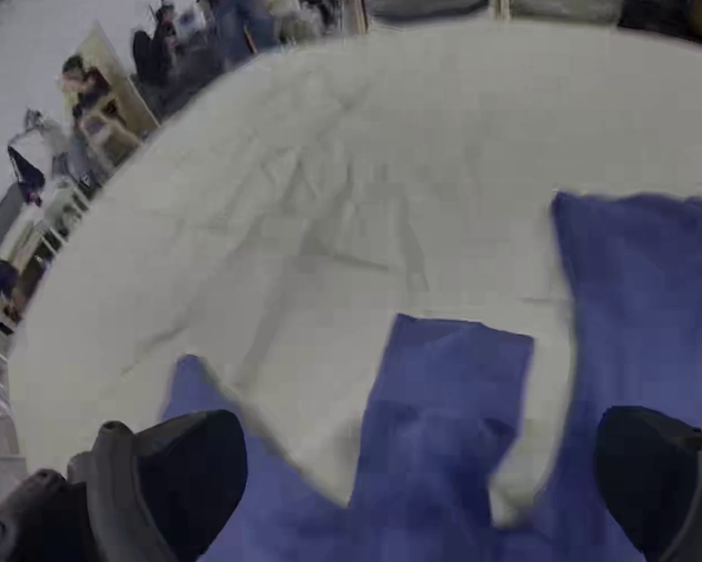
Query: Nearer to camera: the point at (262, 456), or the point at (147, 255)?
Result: The point at (262, 456)
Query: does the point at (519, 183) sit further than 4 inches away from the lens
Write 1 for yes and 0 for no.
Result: 1
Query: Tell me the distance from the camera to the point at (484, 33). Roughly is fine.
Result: Around 19 inches
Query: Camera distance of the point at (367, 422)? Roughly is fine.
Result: Around 7 inches
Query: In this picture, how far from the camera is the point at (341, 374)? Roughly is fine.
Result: Around 8 inches
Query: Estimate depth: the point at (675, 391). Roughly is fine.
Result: Around 5 inches
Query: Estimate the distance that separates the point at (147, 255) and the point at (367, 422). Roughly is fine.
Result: Around 14 inches
